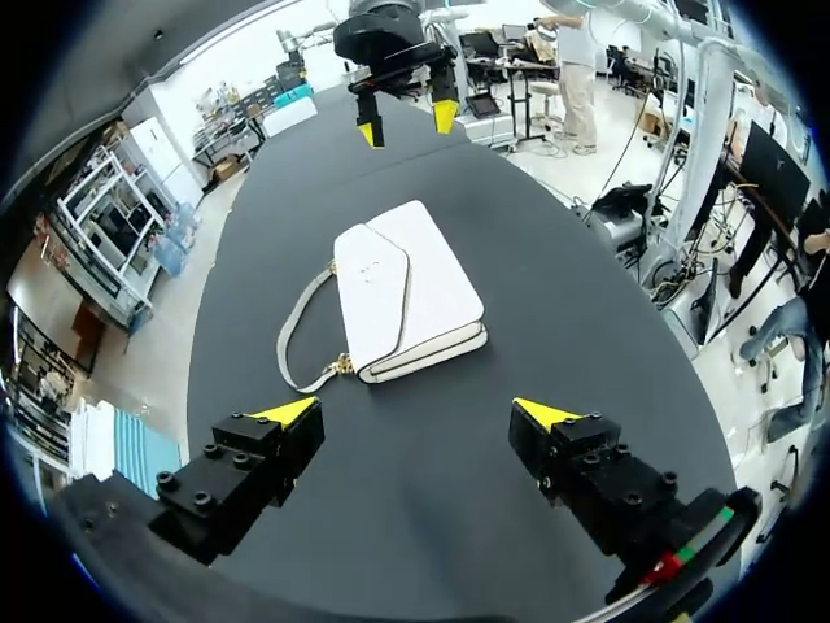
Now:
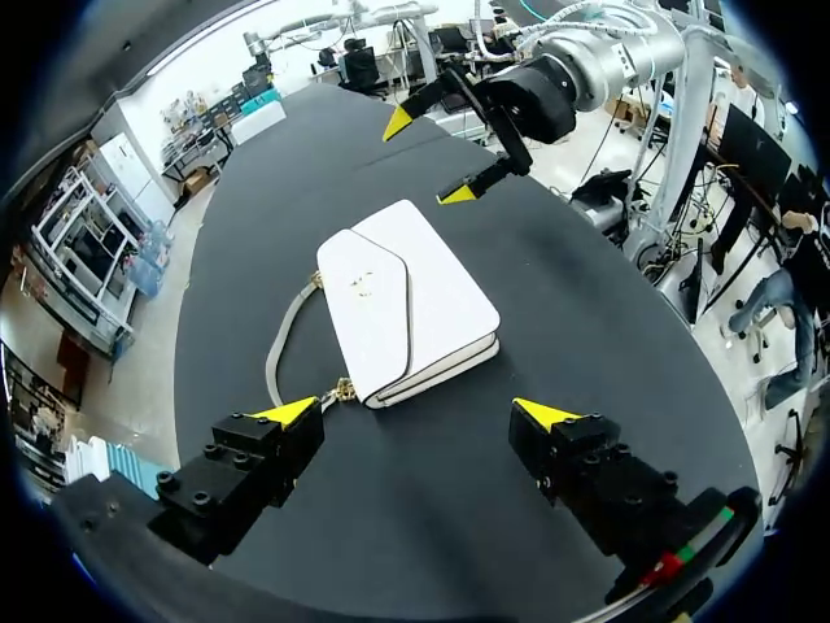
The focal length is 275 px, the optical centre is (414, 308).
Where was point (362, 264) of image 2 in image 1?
[371, 254]
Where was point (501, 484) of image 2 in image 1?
[475, 467]
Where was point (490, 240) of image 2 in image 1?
[494, 242]
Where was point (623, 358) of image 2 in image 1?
[609, 362]
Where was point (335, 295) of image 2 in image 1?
[345, 281]
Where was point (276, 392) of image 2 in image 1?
[286, 368]
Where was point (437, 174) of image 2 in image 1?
[453, 178]
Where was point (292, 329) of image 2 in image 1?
[305, 310]
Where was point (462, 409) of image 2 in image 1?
[447, 392]
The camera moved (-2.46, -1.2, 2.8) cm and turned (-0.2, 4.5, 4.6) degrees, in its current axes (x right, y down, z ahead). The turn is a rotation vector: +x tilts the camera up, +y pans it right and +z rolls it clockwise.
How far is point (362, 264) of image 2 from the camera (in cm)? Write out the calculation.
Same point in image 1: (371, 254)
Lens distortion: small
Corrected for the turn = (371, 254) rotated by (0.2, -4.5, -4.6) degrees = (344, 257)
Shift in x = 344 - 362 = -18 px
Pixels from centre = 344 - 414 = -70 px
Depth = (focal length * move right - pixels from centre * move ahead) / shift = (275 * (-2.46) - (-70) * 2.8) / (-18) = (-676.5 - (-196)) / (-18) = -480.5 / (-18) = 26.7 cm
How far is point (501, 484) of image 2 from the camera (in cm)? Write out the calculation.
Same point in image 1: (475, 467)
Lens distortion: too large to triangulate
Depth ~ 19.3 cm
